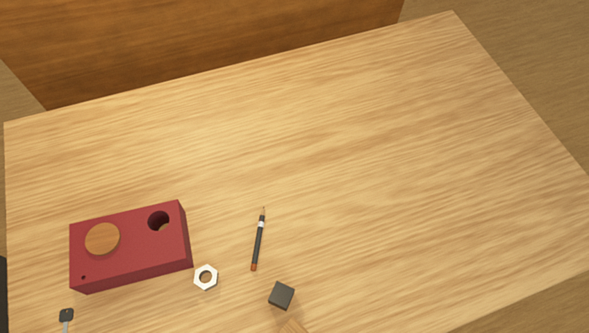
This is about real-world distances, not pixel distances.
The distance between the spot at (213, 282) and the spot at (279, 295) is 3.9 inches.
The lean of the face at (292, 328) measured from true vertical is 90 deg.
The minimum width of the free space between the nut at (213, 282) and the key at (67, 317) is 6.9 inches.
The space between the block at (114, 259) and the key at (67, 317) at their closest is 0.9 inches.
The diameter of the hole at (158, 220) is 1.3 inches.
